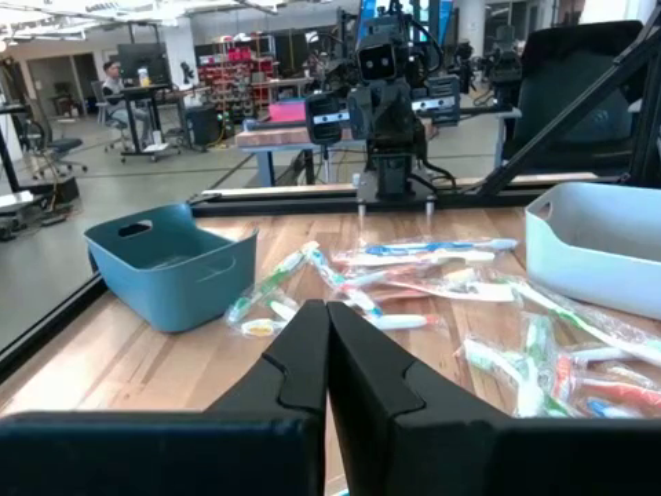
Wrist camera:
### I need to know whether the teal bin at pixel (175,269) is less than 5 inches from the hand's fingertips. (yes/no)
no

